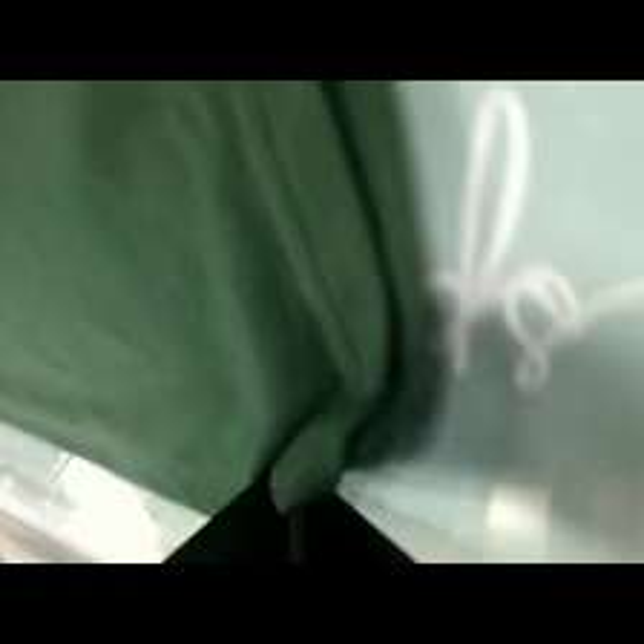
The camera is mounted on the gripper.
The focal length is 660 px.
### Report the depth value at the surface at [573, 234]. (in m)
~0.099 metres

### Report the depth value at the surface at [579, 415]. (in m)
~0.120 metres

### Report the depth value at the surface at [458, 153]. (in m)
~0.103 metres

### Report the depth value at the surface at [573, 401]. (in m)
~0.118 metres

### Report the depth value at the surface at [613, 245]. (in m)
~0.096 metres

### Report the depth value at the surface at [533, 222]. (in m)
~0.102 metres

